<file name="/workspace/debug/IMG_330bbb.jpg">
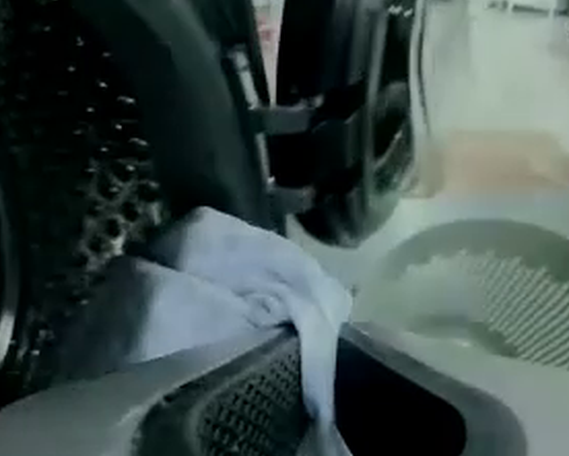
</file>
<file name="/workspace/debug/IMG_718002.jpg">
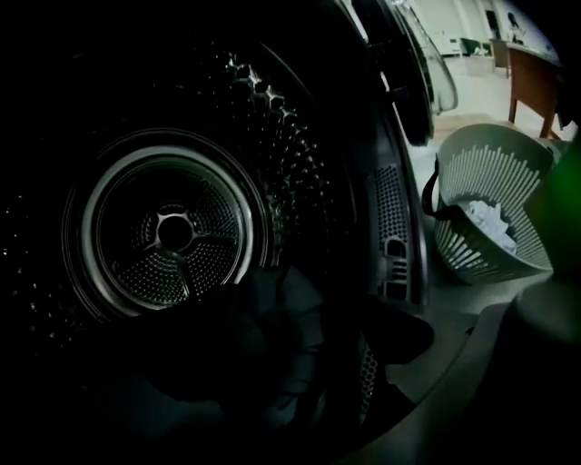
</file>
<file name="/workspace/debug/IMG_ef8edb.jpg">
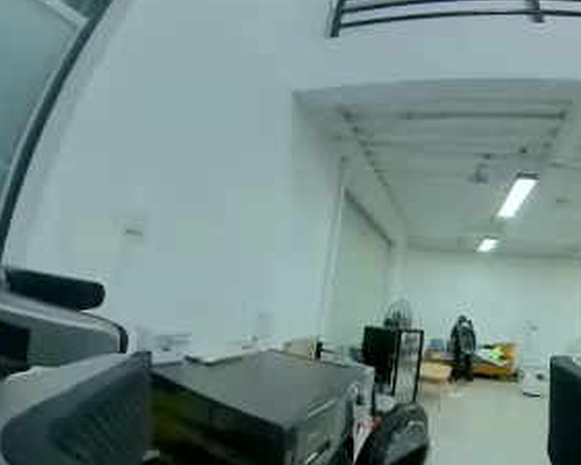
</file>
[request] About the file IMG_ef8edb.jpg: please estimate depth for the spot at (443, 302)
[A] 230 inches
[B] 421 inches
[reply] [A]
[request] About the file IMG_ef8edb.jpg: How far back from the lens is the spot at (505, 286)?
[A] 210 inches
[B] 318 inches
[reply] [A]
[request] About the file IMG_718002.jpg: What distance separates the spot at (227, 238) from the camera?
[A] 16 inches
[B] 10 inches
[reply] [A]
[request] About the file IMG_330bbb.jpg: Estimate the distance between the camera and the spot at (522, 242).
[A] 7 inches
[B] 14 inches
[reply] [B]
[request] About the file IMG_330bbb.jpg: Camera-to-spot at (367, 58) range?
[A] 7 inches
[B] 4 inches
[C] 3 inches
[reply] [A]
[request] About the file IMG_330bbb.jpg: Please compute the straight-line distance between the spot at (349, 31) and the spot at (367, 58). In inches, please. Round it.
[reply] 1 inch
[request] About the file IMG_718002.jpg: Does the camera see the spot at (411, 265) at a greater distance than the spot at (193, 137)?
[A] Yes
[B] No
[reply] [B]
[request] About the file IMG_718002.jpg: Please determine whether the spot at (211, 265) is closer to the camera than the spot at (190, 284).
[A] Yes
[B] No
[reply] [B]
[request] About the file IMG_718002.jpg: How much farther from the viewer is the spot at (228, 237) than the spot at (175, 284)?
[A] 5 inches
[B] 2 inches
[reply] [A]
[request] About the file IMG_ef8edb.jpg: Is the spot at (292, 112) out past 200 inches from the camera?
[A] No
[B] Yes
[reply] [A]
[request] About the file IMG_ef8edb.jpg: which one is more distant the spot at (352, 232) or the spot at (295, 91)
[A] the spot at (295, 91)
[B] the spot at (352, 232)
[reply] [B]
